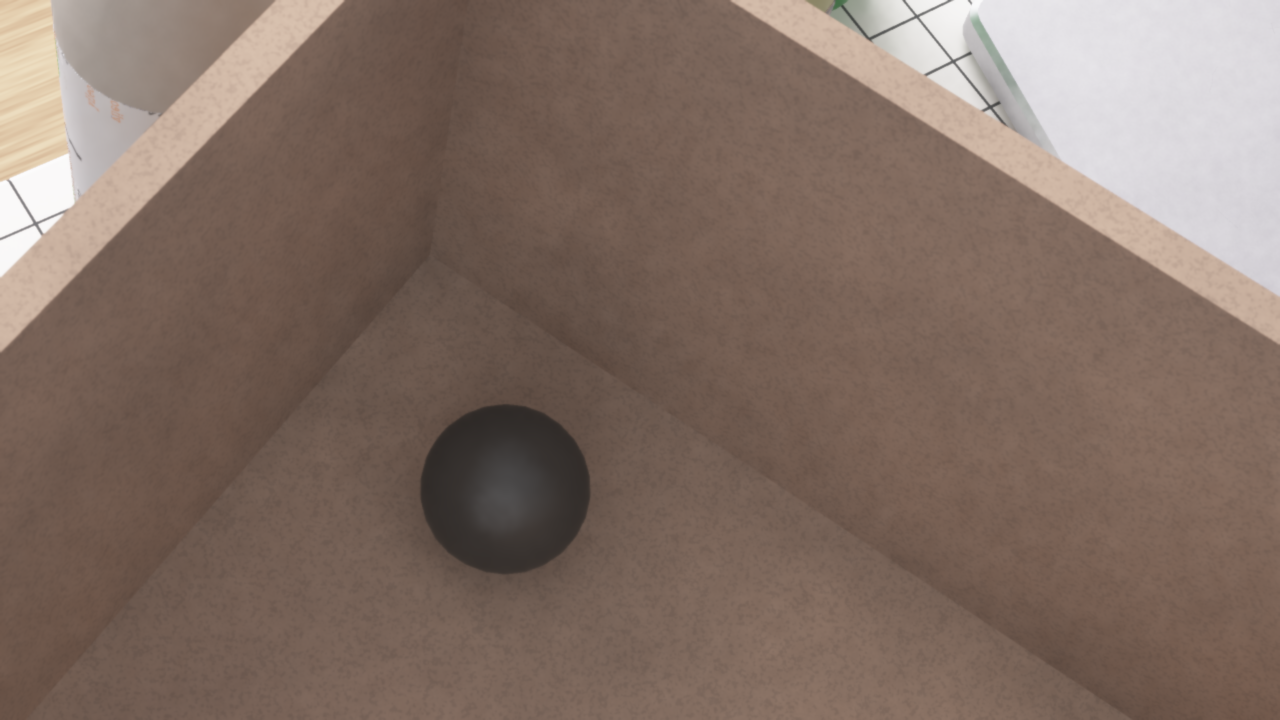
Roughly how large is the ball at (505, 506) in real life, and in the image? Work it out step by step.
True size ≈ 4.2 cm
Edge pixels: (505, 404), (505, 574)
Size in pixels = 574 − 404 = 170 px
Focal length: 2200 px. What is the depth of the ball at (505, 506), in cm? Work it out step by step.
Depth = focal length × true size / size in pixels = 2200 × 4.2 / 170 = 54.4 cm
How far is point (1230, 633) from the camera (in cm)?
52.1
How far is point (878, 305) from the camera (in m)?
0.505
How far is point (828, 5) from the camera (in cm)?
57.1
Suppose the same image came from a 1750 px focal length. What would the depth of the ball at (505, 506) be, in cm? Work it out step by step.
Depth = focal length × true size / size in pixels = 1750 × 4.2 / 170 = 43.2 cm
